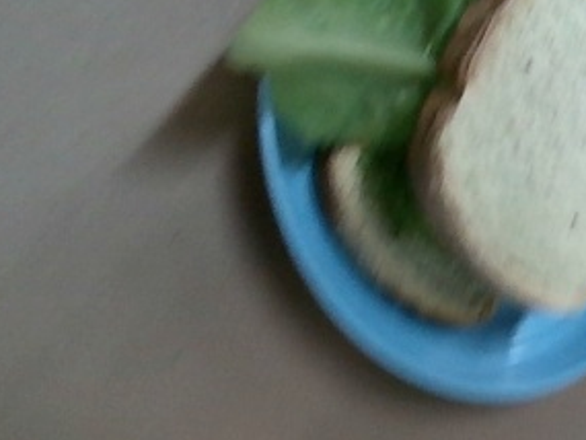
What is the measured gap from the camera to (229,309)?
0.279 m

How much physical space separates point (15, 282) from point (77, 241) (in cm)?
2.1

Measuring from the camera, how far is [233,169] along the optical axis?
0.936 ft

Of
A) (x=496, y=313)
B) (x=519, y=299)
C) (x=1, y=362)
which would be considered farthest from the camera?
(x=496, y=313)

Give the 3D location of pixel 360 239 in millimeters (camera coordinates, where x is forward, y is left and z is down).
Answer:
(283, -24, 7)

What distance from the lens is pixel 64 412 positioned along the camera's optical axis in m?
0.255

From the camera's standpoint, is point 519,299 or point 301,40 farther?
point 519,299

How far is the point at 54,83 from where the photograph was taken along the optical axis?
264 millimetres

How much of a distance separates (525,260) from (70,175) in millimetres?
151

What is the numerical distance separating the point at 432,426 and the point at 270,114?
13.5 cm

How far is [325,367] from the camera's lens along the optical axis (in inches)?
11.46

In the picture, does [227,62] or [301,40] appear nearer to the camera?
[301,40]

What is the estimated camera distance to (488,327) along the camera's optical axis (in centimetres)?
30.8

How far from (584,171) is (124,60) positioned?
16.5 centimetres

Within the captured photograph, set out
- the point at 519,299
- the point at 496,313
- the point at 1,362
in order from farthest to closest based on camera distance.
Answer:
the point at 496,313, the point at 519,299, the point at 1,362

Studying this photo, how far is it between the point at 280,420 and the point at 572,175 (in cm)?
13.6

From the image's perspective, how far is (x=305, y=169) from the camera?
28.4 cm

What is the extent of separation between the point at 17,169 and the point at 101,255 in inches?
1.39

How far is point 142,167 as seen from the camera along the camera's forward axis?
273 millimetres

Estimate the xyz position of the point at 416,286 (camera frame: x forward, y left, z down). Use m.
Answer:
(0.287, -0.045, 0.024)

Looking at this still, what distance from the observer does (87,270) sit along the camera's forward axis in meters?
0.262

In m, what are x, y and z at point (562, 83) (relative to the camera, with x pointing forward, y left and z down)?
(0.275, -0.096, -0.049)
